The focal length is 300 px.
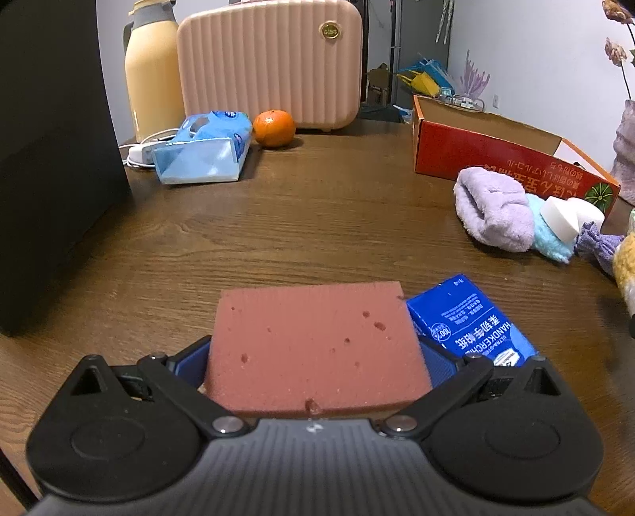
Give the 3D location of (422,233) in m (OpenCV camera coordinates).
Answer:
(0.093, -0.028, 0.250)

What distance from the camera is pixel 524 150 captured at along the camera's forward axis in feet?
0.899

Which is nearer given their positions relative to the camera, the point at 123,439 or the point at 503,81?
the point at 123,439

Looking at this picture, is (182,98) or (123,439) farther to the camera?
(182,98)

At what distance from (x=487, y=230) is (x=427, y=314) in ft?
0.370

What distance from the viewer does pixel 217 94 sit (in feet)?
1.354

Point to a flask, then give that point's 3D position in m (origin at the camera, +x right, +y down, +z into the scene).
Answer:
(151, 72), at (-0.296, -0.347, 0.388)

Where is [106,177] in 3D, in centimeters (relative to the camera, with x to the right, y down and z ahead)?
(-25.2, -10.6, 28.0)

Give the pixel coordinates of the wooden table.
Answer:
(318, 222)

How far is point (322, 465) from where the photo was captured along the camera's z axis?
0.047m

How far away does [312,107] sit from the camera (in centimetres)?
42.3

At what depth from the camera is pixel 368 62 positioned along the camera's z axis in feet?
12.149

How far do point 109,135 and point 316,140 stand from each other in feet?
0.983

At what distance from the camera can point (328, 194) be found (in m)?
0.299

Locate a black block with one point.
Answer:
(52, 159)

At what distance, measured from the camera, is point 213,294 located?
0.646ft

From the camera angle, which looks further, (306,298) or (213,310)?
(213,310)

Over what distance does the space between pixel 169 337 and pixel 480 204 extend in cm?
25.5

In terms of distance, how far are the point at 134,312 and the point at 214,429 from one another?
0.164 m

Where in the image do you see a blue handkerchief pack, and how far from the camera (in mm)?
(468, 322), 146 mm

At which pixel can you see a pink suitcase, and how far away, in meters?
[270,64], 0.378 meters

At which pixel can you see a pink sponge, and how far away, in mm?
(314, 341), 127 mm

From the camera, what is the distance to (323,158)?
14.78 inches
